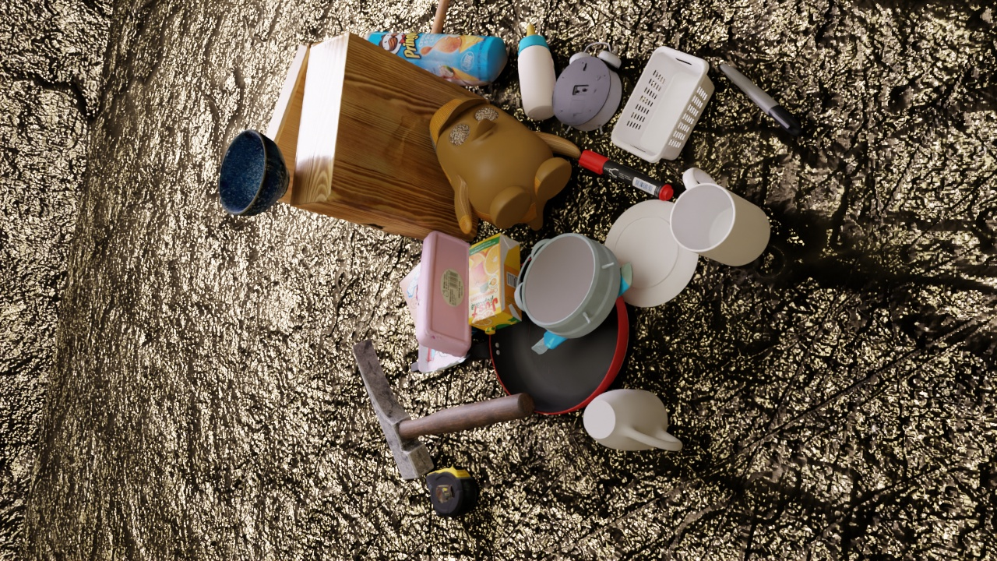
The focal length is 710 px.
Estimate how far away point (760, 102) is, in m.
0.797
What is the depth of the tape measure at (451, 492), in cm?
102.5
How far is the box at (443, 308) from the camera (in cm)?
100.7
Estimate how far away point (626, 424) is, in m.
0.778
